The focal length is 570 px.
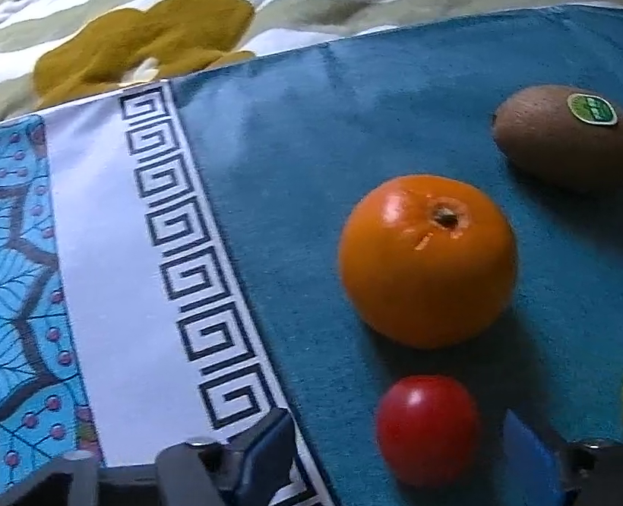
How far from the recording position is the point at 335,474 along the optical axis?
16.6 centimetres

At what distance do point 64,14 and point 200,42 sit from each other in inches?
8.66

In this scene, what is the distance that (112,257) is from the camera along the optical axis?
8.19 inches

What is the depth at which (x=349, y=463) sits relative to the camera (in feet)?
0.55

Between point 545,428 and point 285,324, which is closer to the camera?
point 545,428

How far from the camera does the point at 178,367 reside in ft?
0.61

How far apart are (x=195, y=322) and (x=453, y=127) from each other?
0.14 metres

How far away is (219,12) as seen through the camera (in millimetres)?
606

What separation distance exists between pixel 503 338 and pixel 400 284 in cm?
5.5

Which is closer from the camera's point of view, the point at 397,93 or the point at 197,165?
the point at 197,165

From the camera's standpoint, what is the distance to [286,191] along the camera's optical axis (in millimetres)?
227

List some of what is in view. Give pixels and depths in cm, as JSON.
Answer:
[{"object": "cherry tomato", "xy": [428, 430], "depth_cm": 15.2}, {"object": "teal patterned cloth", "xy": [276, 189], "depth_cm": 22.7}]

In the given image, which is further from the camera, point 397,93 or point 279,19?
point 279,19

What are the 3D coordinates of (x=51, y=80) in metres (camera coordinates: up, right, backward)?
(0.192, -0.294, -0.564)

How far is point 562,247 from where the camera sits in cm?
21.4

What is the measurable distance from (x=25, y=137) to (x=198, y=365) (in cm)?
14.6

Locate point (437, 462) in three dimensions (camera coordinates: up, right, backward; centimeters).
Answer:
(-6.0, 3.5, -15.2)

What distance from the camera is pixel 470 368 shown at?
7.30 inches
